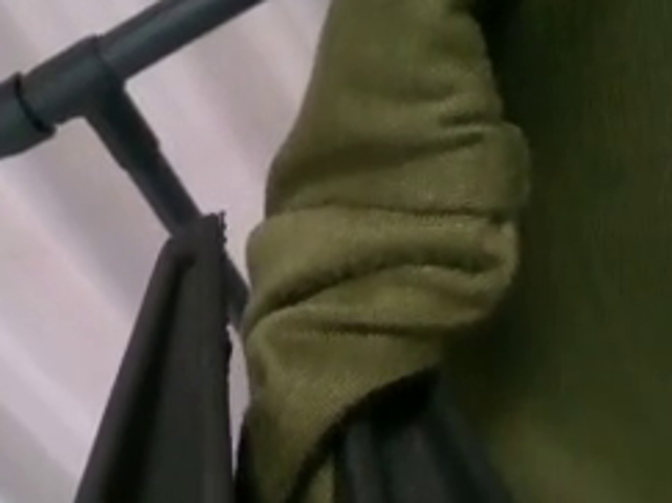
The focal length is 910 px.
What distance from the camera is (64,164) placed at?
1.126 metres

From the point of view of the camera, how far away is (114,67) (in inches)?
17.05

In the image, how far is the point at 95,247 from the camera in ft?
3.940

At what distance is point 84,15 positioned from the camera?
1.010 m

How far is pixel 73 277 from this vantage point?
1.216 metres

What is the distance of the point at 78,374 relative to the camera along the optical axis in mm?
1311
